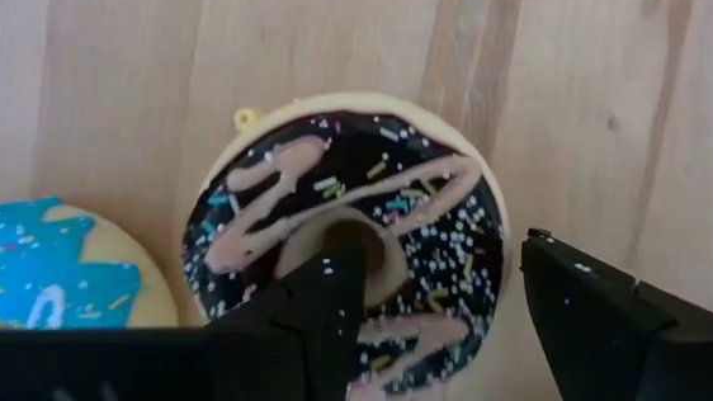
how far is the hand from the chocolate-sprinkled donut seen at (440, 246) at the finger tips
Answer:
1.4cm
